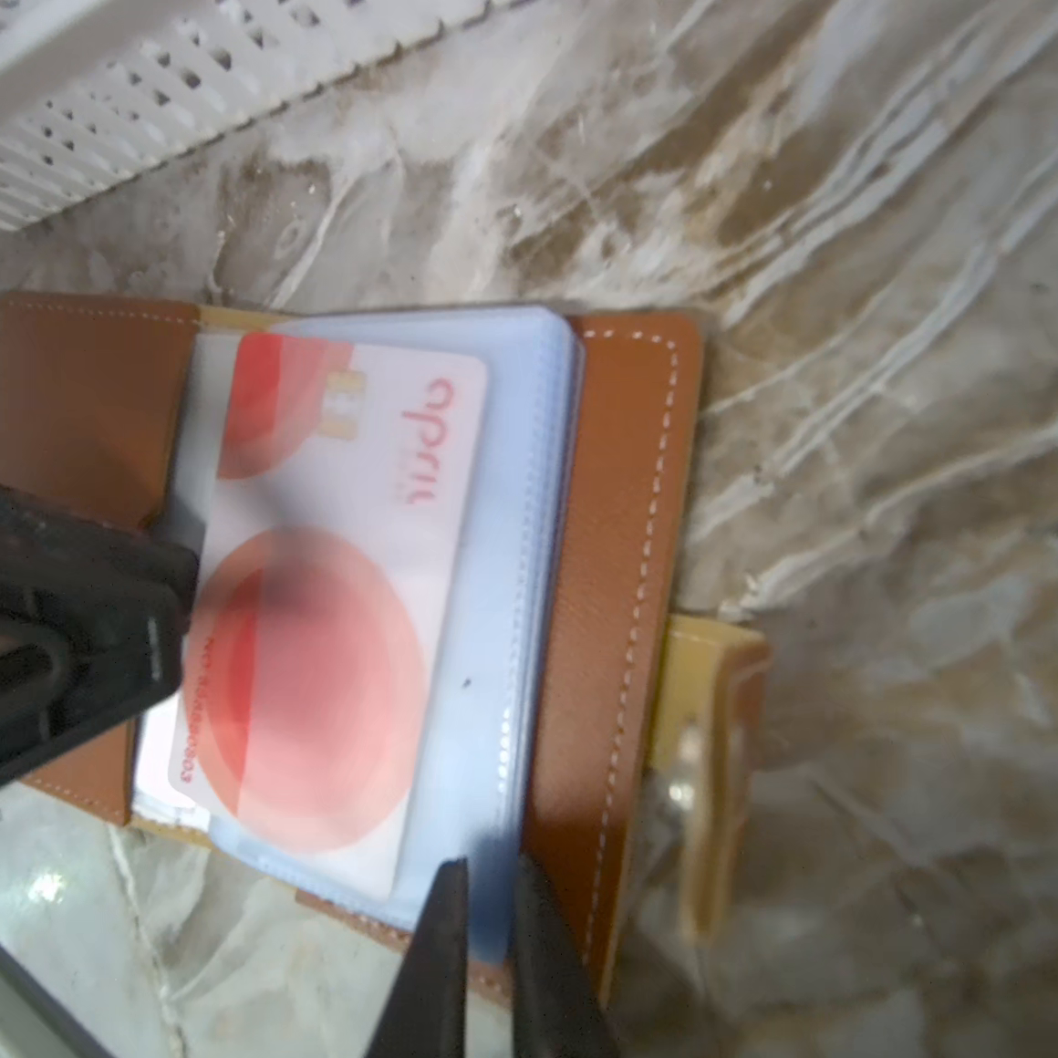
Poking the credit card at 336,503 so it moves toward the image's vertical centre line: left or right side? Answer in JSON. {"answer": "left"}
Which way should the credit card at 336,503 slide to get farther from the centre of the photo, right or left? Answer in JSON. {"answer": "left"}
